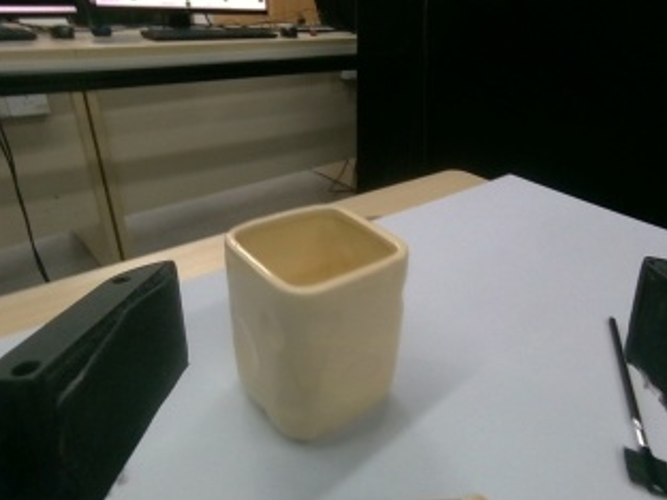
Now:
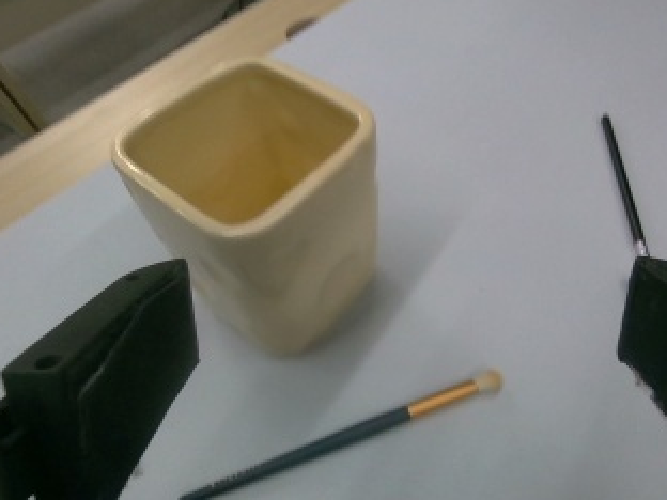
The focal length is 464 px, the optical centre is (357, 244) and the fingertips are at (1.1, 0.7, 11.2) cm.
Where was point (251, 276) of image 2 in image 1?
[293, 331]
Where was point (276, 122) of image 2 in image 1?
[338, 255]
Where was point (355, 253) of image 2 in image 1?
[377, 357]
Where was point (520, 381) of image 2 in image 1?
out of view
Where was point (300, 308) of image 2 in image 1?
[324, 381]
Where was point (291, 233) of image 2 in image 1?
[332, 306]
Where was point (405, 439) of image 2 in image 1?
out of view
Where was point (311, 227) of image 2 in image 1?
[347, 309]
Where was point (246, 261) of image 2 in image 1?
[294, 318]
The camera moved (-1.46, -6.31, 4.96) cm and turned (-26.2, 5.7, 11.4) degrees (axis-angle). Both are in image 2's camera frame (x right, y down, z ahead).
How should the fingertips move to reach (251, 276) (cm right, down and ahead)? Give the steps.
Same point in image 1: (293, 331)
Lens distortion: small
Corrected for the turn = (293, 331) rotated by (26.2, -5.7, -11.4) degrees = (241, 132)
Disparity in y = 132 - 276 = -144 px
Pixels from centre = 132 - 244 = -112 px
Depth = (focal length * move down - pixels from centre * move ahead) / disparity = (464 * (-6.31) - (-112) * 4.96) / (-144) = (-2927.84 - (-555.52)) / (-144) = -2372.32 / (-144) = 16.5 cm
Right of the camera = (x - centre x) * depth / focal length = (251 - 357) * 16.5 / 464 = -3.8 cm
Down from the camera = (y - centre y) * depth / focal length = (276 - 244) * 16.5 / 464 = 1.1 cm
Offset = (right, down, depth) - fingertips = (-3.8, 1.1, 16.5) - (1.1, 0.7, 11.2) = (-4.9, 0.4, 5.3) cm
Would closing now pinch that exact spot? no
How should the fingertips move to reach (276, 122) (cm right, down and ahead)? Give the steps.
Same point in image 1: (338, 255)
Lens distortion: small
Corrected for the turn = (338, 255) rotated by (26.2, -5.7, -11.4) degrees = (267, 39)
Disparity in y = 39 - 122 = -83 px
Pixels from centre = 39 - 244 = -205 px
Depth = (focal length * move down - pixels from centre * move ahead) / disparity = (464 * (-6.31) - (-205) * 4.96) / (-83) = (-2927.84 - (-1016.8)) / (-83) = -1911.04 / (-83) = 23.0 cm
Right of the camera = (x - centre x) * depth / focal length = (276 - 357) * 23.0 / 464 = -4.0 cm
Down from the camera = (y - centre y) * depth / focal length = (122 - 244) * 23.0 / 464 = -6.0 cm
Offset = (right, down, depth) - fingertips = (-4.0, -6.0, 23.0) - (1.1, 0.7, 11.2) = (-5.1, -6.7, 11.8) cm
Would closing now pinch that exact spot? no
